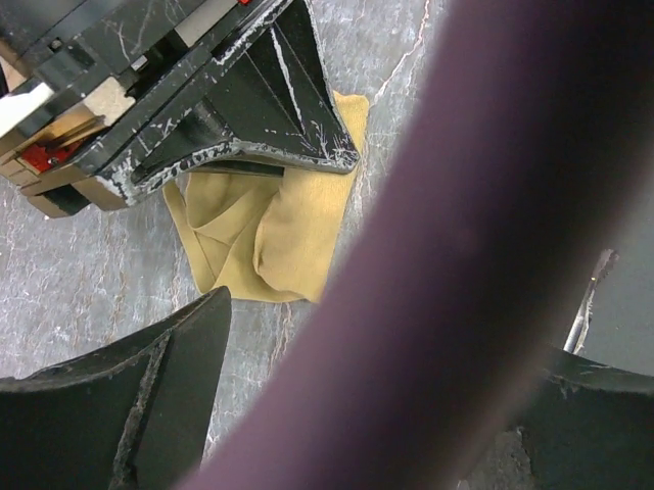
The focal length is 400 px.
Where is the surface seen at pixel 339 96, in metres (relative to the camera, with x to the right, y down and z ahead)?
(0.003, -0.073, 0.195)

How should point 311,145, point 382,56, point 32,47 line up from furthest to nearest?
point 382,56
point 311,145
point 32,47

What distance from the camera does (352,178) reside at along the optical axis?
0.198 meters

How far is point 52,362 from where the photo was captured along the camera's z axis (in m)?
0.220

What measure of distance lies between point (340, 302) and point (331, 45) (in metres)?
0.146

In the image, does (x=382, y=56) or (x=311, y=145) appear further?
(x=382, y=56)

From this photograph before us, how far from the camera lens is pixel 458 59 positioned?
22.2cm

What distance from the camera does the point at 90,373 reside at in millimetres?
74

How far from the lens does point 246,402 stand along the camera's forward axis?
0.211 m

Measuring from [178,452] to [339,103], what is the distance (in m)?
0.157

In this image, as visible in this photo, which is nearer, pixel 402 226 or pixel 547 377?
pixel 547 377

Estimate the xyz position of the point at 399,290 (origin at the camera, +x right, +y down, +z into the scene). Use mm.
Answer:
(35, 23, 215)

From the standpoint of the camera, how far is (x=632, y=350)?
0.195 metres

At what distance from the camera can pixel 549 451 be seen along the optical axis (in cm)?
6.7

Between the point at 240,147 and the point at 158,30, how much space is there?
0.039 m

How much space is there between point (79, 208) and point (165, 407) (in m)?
0.076

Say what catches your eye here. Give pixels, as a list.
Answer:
- purple cable [450,245]

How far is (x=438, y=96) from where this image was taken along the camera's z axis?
22.0cm
